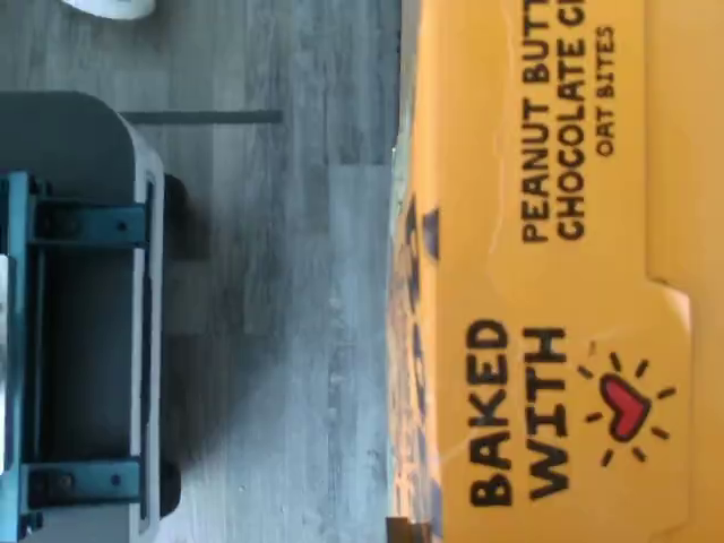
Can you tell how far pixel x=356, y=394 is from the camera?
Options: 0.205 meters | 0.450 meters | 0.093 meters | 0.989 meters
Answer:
0.989 meters
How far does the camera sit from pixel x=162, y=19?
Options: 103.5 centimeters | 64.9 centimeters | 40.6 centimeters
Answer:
103.5 centimeters
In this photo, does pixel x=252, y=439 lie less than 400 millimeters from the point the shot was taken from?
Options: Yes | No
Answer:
No
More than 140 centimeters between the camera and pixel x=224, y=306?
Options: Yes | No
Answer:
No
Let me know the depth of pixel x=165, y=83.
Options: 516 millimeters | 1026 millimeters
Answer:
1026 millimeters
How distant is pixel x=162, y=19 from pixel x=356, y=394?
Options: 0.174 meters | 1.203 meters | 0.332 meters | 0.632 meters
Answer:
0.632 meters
